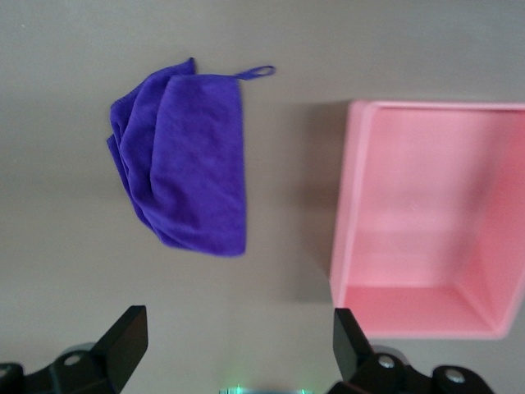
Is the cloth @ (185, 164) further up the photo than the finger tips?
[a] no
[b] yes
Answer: [b]
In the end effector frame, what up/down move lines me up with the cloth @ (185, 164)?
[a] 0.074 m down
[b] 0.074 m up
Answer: [b]
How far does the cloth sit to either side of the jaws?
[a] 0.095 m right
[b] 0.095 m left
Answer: [b]
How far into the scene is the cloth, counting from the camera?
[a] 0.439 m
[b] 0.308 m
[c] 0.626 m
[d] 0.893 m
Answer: [a]
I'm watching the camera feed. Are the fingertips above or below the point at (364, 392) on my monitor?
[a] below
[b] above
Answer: [b]
